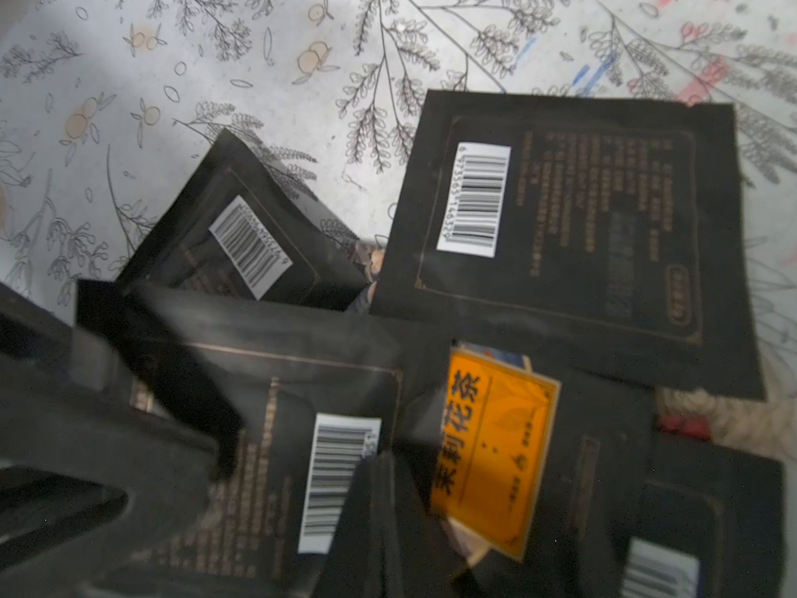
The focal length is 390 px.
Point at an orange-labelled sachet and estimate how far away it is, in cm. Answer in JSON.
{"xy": [491, 450], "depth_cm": 9.1}
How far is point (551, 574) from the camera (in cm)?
8.2
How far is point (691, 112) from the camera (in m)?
0.113
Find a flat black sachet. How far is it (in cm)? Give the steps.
Pixel: (567, 236)
Edge pixels: (568, 366), (603, 99)
Size in pixels = sqrt((603 - 568)^2 + (366 - 99)^2) = 269 px
Actual size ≈ 7.8 cm
Depth = focal length * actual size / size in pixels = 390 * 7.8 / 269 = 11.3 cm
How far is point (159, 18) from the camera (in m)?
0.177
